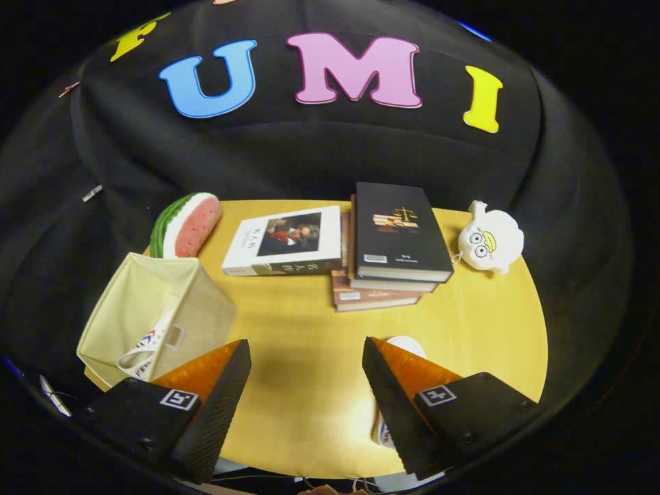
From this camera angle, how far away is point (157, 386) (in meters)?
0.056

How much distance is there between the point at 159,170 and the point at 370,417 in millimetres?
1072

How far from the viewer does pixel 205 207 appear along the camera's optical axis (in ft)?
1.765

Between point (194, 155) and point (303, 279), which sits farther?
point (194, 155)

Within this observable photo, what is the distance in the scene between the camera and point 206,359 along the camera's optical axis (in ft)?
0.324

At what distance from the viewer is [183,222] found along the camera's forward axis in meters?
0.462

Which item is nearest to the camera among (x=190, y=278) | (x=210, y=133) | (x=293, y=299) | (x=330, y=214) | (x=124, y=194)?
(x=190, y=278)

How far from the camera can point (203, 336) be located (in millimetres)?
291

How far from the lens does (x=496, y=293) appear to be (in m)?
0.397

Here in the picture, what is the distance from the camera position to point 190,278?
271mm

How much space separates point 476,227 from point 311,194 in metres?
0.555

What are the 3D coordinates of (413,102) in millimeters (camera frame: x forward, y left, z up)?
(496, -260, 491)

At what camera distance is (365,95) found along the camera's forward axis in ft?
1.630

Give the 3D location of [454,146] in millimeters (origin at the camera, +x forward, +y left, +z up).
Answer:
(597, -425, 385)

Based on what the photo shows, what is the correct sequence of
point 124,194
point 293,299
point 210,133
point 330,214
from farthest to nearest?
point 124,194 → point 210,133 → point 330,214 → point 293,299

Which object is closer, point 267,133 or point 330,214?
point 330,214

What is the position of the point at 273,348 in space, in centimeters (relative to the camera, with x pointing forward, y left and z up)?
(35.8, 9.7, -20.9)

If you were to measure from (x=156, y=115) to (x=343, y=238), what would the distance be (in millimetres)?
814

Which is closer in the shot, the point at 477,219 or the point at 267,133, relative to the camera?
the point at 477,219

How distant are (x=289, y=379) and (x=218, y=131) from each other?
2.633 ft

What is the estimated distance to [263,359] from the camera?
34.3 cm

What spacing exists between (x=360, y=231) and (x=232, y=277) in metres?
0.307

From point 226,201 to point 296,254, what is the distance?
538 mm
